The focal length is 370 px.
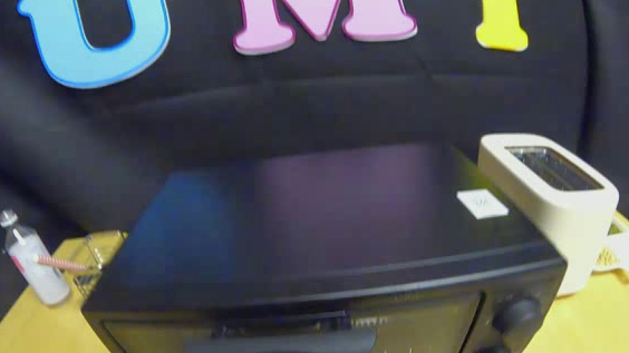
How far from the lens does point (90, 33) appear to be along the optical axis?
554 mm

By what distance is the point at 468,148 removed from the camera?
0.789 meters

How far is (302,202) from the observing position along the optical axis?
0.949 ft

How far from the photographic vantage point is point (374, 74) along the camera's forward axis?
2.274 feet

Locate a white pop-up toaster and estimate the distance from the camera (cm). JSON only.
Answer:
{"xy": [555, 200], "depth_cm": 32.5}

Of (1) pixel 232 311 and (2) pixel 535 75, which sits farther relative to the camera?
(2) pixel 535 75

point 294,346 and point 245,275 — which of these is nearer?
point 294,346

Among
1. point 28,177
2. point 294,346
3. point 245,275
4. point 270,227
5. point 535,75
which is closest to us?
point 294,346

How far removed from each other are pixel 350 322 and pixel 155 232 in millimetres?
171

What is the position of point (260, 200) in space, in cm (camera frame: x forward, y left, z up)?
(29.9, 4.4, -2.3)

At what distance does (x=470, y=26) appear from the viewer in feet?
2.223

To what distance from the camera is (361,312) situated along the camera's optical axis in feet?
0.633

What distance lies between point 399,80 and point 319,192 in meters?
0.498

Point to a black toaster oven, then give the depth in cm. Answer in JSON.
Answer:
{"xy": [321, 267], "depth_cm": 21.0}

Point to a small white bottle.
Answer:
(34,258)

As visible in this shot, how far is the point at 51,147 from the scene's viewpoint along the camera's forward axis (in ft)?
2.006

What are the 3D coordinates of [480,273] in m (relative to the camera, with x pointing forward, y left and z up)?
(0.192, -0.099, -0.061)

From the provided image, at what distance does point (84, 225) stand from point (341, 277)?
725mm

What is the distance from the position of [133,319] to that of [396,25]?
2.323 ft

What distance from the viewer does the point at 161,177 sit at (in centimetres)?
70.4
